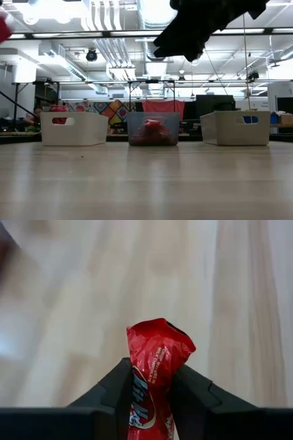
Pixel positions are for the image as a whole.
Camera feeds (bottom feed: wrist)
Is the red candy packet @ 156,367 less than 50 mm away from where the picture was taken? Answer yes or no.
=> no
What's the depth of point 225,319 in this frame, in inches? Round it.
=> 10 in
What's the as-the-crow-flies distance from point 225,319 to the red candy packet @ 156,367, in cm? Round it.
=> 18 cm
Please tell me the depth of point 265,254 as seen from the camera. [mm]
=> 275 mm
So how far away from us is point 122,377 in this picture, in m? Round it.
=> 0.08 m
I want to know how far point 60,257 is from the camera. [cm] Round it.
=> 32 cm
